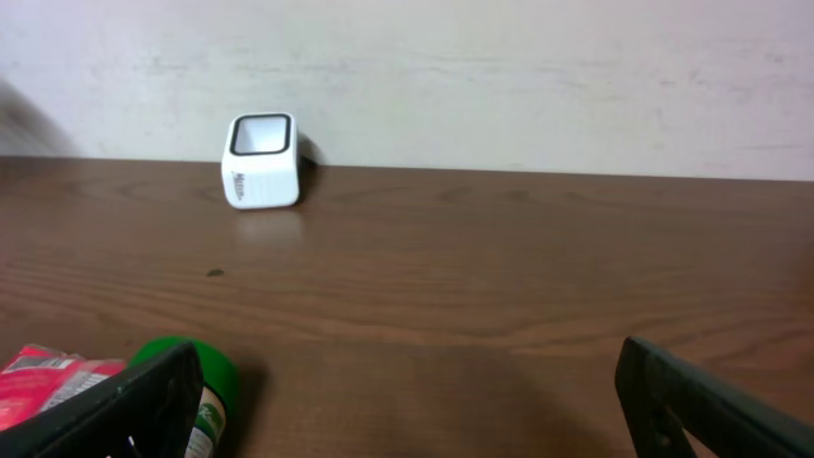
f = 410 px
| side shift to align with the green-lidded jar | left by 109 mm |
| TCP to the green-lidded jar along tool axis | 112 mm |
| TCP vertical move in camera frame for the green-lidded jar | down |
